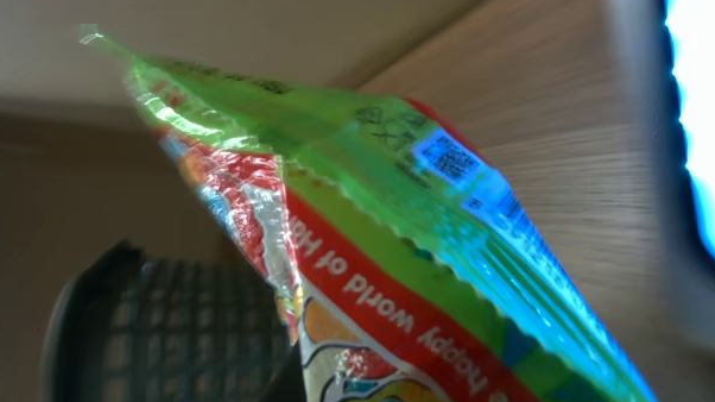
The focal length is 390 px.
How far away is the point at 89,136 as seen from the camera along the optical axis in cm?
70.0

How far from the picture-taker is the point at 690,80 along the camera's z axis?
0.141 m

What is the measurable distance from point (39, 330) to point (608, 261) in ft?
3.002

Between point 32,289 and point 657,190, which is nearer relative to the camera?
point 657,190

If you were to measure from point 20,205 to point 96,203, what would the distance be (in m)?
0.118

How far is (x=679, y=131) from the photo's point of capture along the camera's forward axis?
0.143m

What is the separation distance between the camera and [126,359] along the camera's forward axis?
0.328m

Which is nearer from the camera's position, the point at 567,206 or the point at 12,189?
the point at 567,206

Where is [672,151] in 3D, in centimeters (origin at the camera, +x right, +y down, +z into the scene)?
(11.8, -1.9, 14.5)

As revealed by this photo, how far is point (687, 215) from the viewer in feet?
0.457

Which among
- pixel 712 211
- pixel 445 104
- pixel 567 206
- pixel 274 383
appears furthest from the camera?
pixel 445 104

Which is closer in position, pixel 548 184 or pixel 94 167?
pixel 548 184

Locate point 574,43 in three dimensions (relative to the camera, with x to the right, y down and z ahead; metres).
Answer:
(0.106, -0.077, 0.188)

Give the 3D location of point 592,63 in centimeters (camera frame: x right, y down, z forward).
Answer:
(10.8, -6.3, 17.8)

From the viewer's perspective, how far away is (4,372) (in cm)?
69.7

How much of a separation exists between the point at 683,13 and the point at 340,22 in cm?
22.8

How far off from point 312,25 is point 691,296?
302 mm

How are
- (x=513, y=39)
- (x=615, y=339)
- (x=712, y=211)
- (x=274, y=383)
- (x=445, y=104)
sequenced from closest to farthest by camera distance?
(x=274, y=383) < (x=712, y=211) < (x=615, y=339) < (x=513, y=39) < (x=445, y=104)

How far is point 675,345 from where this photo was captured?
0.459 feet

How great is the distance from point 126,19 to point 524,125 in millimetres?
336

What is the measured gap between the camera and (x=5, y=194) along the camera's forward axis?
0.667 meters

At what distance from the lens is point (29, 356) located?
27.83 inches

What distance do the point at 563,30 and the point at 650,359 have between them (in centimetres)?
15.4
